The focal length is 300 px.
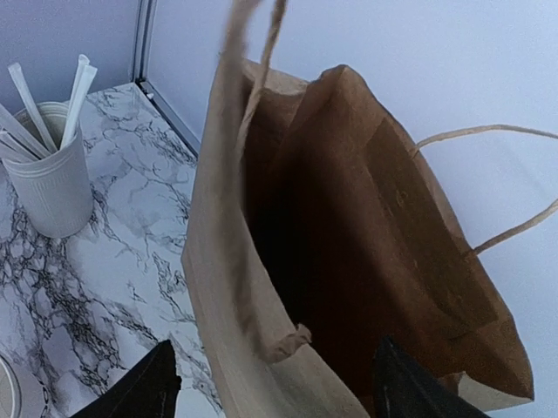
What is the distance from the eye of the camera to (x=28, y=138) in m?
0.276

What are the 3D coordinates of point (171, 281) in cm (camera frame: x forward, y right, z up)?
(37.9, -13.4, -10.1)

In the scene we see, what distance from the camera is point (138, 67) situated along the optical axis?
0.616m

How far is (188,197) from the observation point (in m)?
0.470

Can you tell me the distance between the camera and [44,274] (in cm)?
31.3

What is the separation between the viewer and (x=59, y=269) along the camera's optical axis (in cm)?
32.6

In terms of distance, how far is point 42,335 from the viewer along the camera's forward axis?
0.270m

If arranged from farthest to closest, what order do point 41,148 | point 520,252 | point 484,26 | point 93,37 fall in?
point 93,37
point 41,148
point 520,252
point 484,26

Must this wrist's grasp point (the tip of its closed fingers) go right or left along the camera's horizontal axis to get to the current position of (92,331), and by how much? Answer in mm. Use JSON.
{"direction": "left", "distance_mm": 220}

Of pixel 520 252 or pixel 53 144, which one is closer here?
pixel 520 252

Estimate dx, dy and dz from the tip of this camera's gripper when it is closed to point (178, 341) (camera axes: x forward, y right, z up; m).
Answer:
(0.242, -0.117, -0.116)

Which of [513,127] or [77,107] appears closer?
[513,127]

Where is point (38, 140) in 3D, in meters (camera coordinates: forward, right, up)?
(0.305, -0.305, 0.086)

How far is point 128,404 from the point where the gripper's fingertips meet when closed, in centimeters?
5.2

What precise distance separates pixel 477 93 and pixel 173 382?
311 mm

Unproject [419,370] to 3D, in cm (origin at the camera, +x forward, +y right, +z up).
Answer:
(6.9, 4.2, -4.6)

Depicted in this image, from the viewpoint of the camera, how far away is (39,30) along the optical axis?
38.1cm

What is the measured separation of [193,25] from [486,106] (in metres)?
0.469

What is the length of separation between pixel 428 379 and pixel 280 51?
1.275 ft

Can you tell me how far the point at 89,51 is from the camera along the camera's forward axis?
50.4 cm

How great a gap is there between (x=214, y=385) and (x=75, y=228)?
0.918 ft

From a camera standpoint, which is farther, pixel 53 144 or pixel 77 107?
pixel 53 144

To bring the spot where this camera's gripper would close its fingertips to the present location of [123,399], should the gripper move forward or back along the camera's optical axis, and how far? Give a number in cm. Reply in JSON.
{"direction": "back", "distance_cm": 3.6}

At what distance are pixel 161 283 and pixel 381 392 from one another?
1.133ft

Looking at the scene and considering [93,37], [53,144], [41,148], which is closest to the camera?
[41,148]

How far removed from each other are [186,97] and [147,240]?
0.299 m

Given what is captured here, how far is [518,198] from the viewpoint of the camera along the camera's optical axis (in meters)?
0.226
